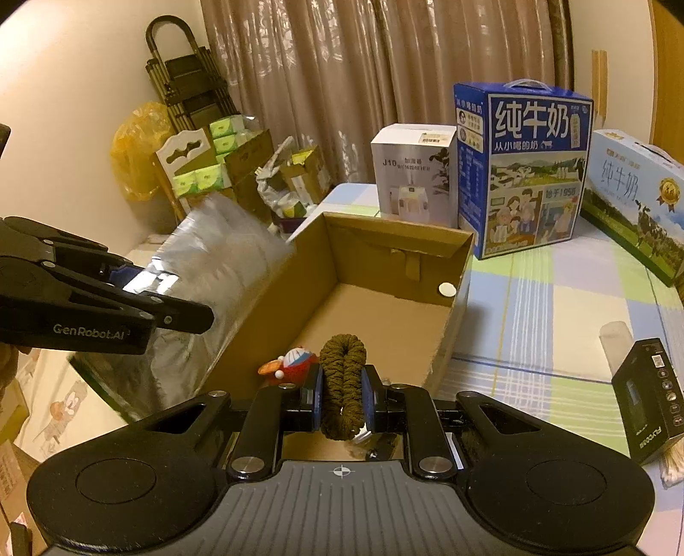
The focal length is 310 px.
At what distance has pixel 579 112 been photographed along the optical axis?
0.33 m

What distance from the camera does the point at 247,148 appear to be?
116.6cm

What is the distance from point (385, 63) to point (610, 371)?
1.46m

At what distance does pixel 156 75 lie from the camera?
119.1 cm

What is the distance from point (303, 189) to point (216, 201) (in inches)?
39.45

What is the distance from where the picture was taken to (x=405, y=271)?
431 mm

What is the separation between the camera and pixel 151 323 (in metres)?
0.12

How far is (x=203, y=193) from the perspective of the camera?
114.4 centimetres

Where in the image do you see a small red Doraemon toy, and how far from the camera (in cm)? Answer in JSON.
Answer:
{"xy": [295, 362], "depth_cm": 35.9}

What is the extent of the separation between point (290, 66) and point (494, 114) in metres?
1.48

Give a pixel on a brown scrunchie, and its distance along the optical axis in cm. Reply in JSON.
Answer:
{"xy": [342, 368], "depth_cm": 13.4}

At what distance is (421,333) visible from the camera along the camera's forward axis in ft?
1.36

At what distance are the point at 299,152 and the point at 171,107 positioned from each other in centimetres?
84.7

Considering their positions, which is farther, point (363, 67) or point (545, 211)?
point (363, 67)

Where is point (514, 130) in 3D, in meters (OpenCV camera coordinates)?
(0.241, -0.230, 0.354)

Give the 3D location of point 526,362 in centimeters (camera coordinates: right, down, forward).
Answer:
(23.3, 8.5, 35.0)

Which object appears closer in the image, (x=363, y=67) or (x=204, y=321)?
(x=204, y=321)

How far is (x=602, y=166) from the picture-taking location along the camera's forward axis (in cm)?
43.6

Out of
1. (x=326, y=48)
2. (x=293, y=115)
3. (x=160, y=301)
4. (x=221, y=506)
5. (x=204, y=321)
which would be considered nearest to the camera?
(x=221, y=506)
